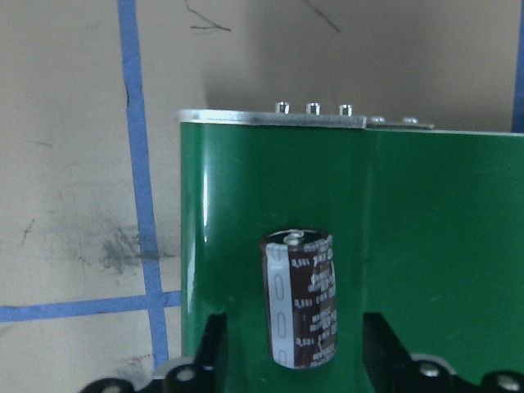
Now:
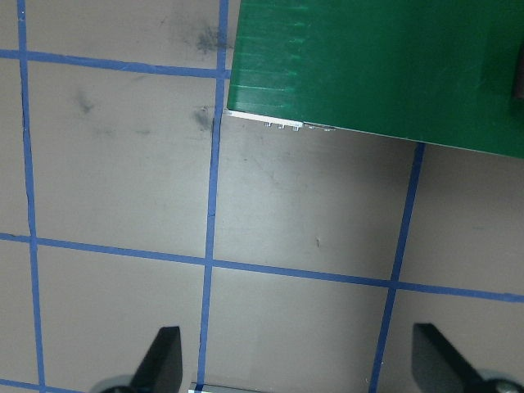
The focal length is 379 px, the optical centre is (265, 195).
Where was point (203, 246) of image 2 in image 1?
out of view
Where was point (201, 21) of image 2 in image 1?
[102, 220]
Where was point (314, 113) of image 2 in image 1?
out of view
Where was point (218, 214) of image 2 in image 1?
out of view
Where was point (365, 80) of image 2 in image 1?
[448, 337]
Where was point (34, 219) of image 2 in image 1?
out of view
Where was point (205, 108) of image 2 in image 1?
[135, 360]
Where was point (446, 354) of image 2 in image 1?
on the gripper
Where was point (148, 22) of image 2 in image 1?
out of view
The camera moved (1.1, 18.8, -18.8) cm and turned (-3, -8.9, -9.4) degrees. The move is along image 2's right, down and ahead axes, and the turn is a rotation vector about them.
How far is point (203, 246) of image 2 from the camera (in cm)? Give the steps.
Same point in image 1: out of view, so can't triangulate
Depth: about 49.5 cm
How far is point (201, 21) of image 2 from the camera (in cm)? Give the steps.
Same point in image 1: (102, 220)
Lens distortion: small
Corrected for the turn = (102, 220) rotated by (3, 8.9, 9.4) degrees = (168, 179)
Shift in y = 179 - 21 = 158 px
Pixels from centre = 179 - 195 = -16 px
Depth = (focal length * move down - pixels from centre * move ahead) / shift = (379 * 18.8 - (-16) * (-18.8)) / 158 = (7125.2 - 300.8) / 158 = 6824.4 / 158 = 43.2 cm
